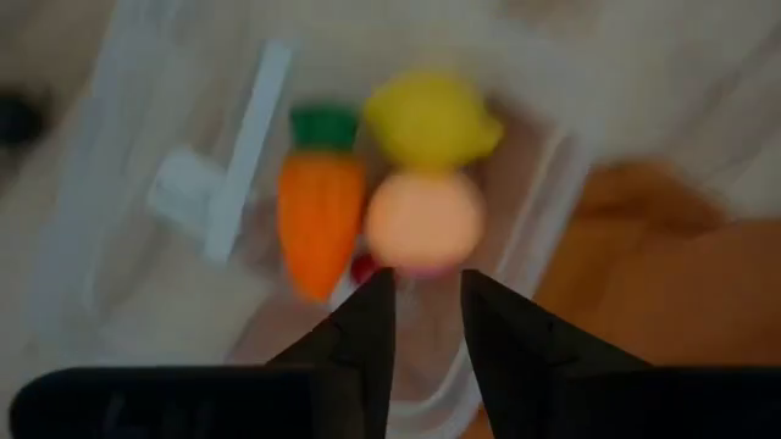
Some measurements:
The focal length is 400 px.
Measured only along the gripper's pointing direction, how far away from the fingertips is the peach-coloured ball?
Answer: approximately 6.5 cm
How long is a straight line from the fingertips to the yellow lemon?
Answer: approximately 8.6 cm
